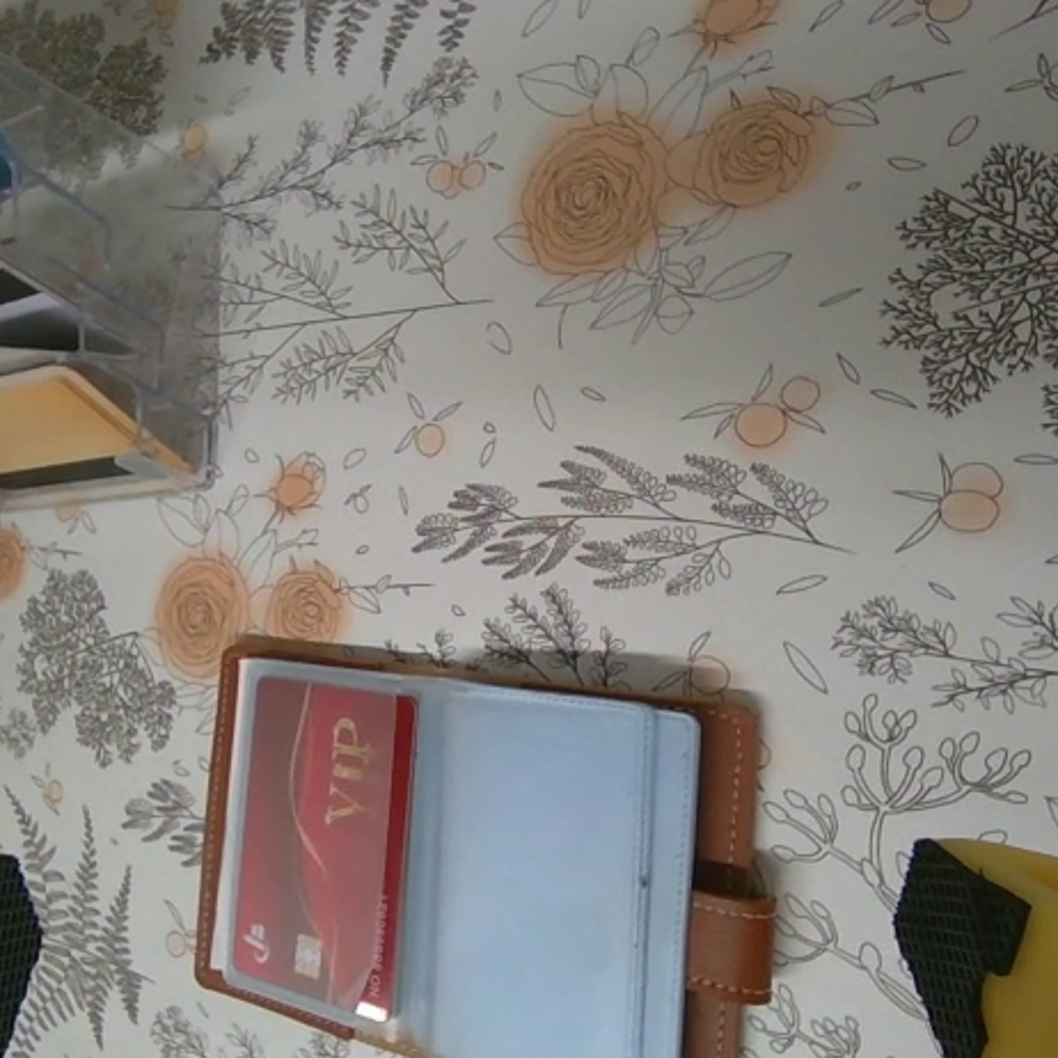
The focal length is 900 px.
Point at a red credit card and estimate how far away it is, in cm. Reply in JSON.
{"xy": [324, 834], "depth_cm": 24.6}
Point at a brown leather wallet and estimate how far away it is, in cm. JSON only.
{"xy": [731, 928], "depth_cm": 19.0}
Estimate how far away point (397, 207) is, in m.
0.264
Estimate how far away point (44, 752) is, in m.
0.319
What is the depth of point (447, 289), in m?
0.254
